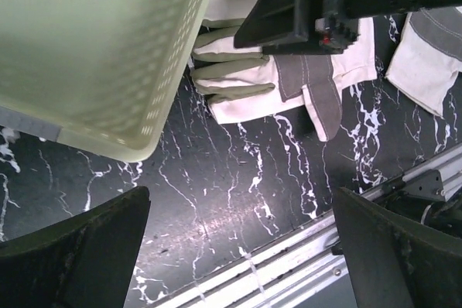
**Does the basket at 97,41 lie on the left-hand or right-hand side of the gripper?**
left

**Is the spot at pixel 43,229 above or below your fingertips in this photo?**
below

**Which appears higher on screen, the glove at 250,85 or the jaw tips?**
the glove at 250,85

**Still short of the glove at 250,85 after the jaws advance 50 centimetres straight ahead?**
no

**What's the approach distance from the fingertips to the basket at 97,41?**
181 millimetres

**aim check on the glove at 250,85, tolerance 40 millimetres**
no

